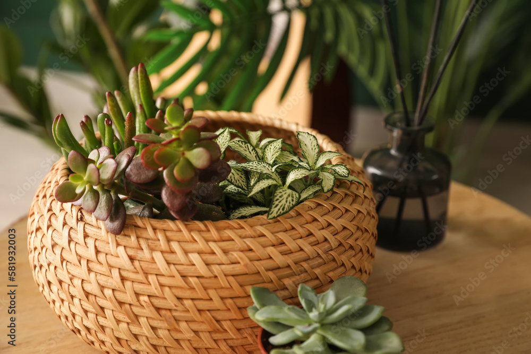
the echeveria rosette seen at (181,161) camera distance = 41.9 cm.
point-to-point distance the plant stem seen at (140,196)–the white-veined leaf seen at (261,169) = 7.9 cm.
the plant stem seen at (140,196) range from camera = 47.1 cm.
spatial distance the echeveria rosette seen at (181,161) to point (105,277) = 8.7 cm.
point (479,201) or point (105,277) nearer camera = Point (105,277).
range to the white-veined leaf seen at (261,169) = 48.0 cm.
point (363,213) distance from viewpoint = 48.0 cm.
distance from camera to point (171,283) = 43.3 cm.
